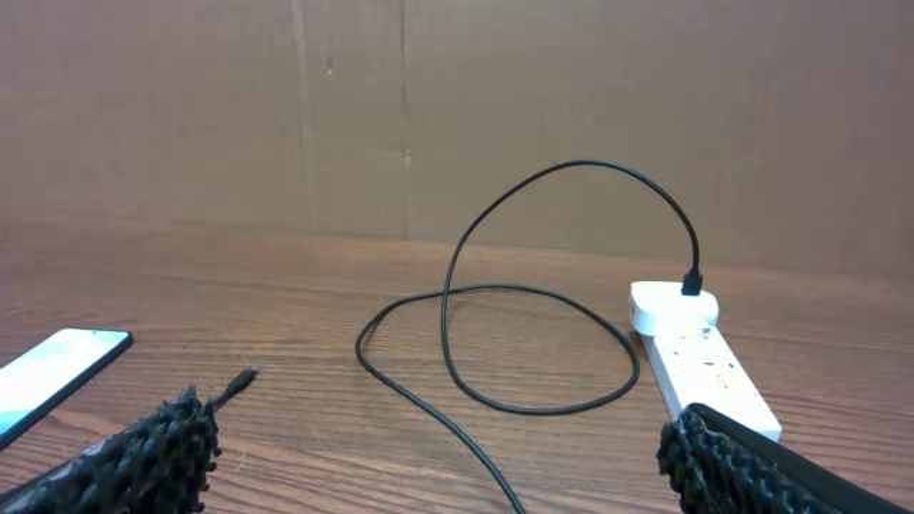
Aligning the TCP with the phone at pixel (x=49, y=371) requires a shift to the left.
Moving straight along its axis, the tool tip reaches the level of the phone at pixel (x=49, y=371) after 23.1 cm.
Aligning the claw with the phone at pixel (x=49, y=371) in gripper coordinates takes 33.5 cm left and 17.5 cm down.
